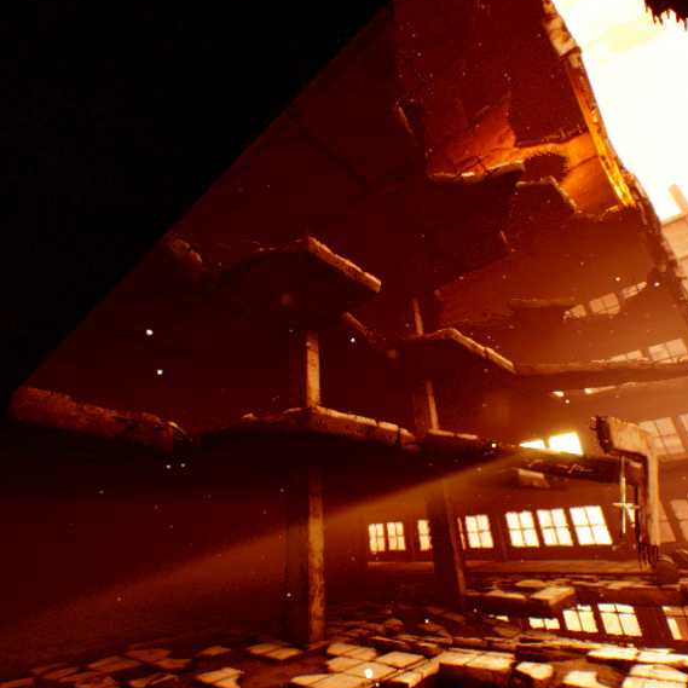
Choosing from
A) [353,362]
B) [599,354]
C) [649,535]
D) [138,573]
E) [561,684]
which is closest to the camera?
[561,684]

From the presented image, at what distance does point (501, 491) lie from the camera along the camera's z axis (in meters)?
16.2

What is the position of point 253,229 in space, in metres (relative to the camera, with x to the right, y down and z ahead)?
(-2.39, -3.05, 10.11)

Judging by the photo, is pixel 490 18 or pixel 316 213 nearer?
pixel 316 213

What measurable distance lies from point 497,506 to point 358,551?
7086mm

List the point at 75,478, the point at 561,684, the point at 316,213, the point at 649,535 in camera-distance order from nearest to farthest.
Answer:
the point at 561,684
the point at 649,535
the point at 75,478
the point at 316,213

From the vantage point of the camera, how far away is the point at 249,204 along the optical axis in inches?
369

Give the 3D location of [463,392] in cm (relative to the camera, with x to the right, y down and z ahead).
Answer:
(427, 169, 1385)

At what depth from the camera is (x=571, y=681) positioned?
4.32 meters

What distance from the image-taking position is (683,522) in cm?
2421

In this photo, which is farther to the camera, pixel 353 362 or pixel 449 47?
pixel 449 47

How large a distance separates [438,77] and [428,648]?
1501 cm

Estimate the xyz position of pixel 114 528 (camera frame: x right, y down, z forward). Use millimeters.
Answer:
(-6672, 5342, 11510)

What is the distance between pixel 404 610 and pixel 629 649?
17.4 ft

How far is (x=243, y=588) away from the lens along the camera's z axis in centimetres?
1371

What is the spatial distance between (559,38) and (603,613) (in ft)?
181

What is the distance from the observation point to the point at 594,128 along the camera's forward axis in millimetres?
13889

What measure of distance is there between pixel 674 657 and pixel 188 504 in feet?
41.5

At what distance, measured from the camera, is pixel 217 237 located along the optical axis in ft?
33.8

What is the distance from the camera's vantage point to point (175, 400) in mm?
12875

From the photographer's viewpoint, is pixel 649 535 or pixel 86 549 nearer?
pixel 649 535

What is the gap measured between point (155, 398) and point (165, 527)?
161 inches

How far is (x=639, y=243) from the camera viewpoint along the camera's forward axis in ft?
53.2
